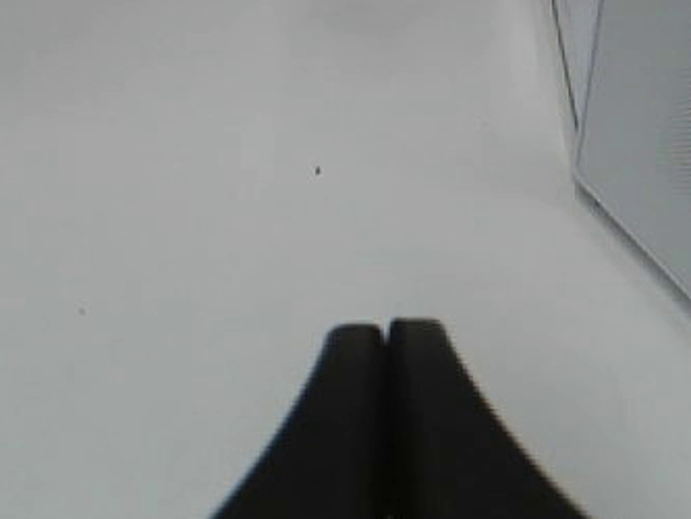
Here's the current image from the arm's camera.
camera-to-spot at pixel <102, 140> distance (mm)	500
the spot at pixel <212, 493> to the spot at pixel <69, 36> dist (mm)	289
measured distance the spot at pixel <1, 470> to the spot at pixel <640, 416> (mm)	237
